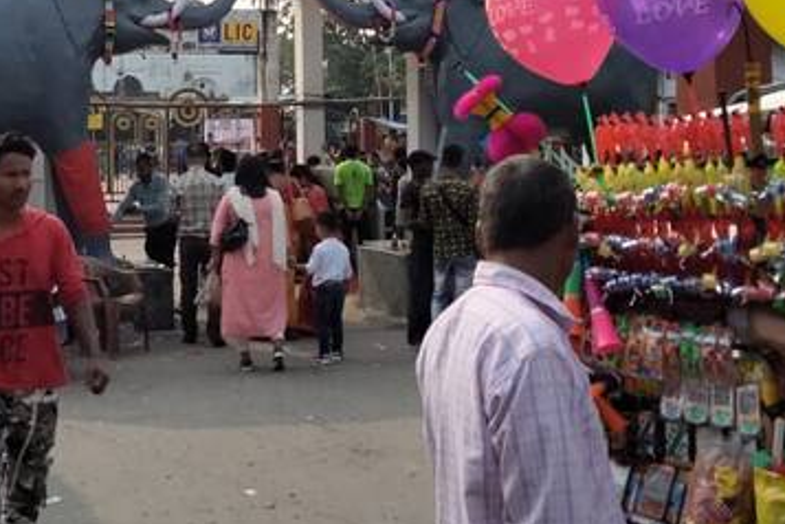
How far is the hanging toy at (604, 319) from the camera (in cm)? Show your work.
Edges: (586, 273), (613, 354)
Real span ≈ 25.3 cm
Span in pixels = sqrt((613 - 586)^2 + (354 - 273)^2) = 85 px
Focal length ≈ 1260 px
Depth = focal length * real span / span in pixels = 1260 * 25.3 / 85 = 375.0 cm
